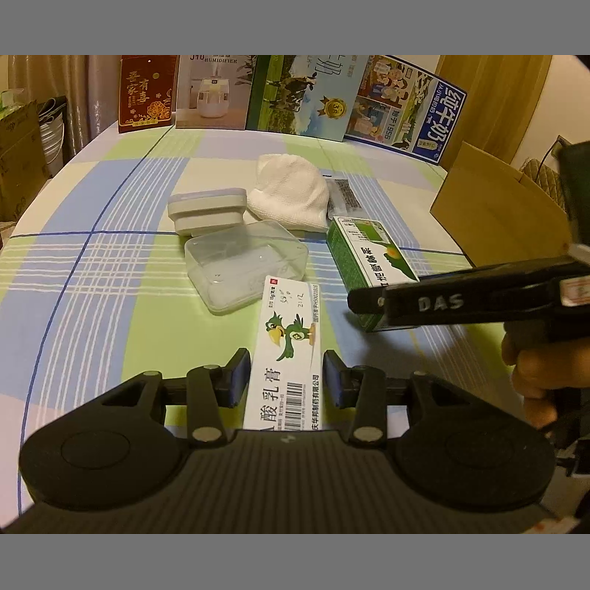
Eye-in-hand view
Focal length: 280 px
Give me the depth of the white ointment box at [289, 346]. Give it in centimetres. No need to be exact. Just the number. 15
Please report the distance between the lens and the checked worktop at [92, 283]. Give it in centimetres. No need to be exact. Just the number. 18
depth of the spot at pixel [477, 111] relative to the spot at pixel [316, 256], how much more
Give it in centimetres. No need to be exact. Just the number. 30
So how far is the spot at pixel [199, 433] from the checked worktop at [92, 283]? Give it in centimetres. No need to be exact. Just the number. 19
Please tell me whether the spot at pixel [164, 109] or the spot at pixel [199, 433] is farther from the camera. spot at pixel [164, 109]
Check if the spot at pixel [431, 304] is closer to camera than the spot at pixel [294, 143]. yes
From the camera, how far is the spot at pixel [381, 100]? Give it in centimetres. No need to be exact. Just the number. 46
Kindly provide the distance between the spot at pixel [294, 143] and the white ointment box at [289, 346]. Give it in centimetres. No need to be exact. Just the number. 42
